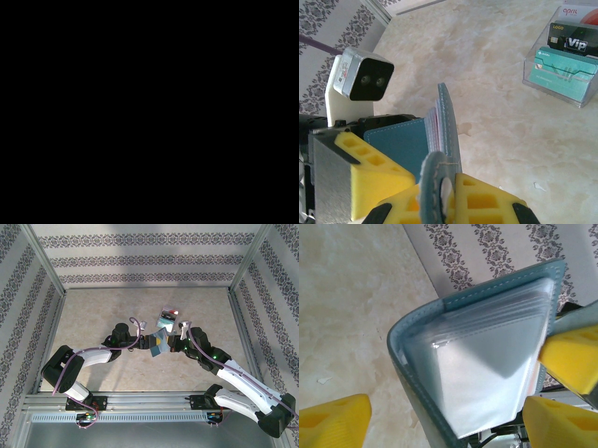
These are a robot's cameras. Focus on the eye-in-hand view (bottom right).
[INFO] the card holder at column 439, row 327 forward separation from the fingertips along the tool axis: 0.2 inches
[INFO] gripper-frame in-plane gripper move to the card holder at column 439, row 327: 0.1 inches to the left, 1.6 inches up
